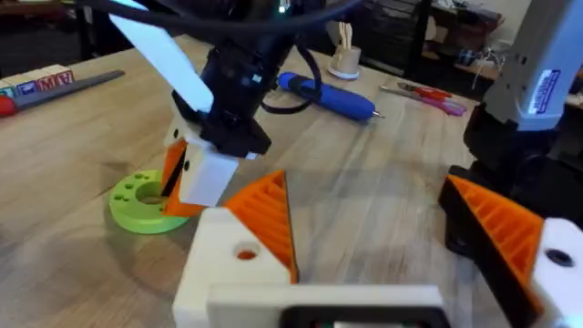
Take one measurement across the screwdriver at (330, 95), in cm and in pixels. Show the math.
Actual span ≈ 4.1 cm
Endpoints: (327, 107), (334, 86)
Span in the image = sqrt((334 - 327)^2 + (107 - 86)^2) = 22 px
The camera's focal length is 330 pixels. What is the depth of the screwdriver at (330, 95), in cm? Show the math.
Depth = focal length * actual span / span in the image = 330 * 4.1 / 22 = 61.5 cm
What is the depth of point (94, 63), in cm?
64.7
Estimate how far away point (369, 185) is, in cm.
47.8
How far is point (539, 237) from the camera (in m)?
0.117
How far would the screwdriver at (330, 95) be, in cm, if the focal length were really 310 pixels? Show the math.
Depth = focal length * actual span / span in the image = 310 * 4.1 / 22 = 57.8 cm
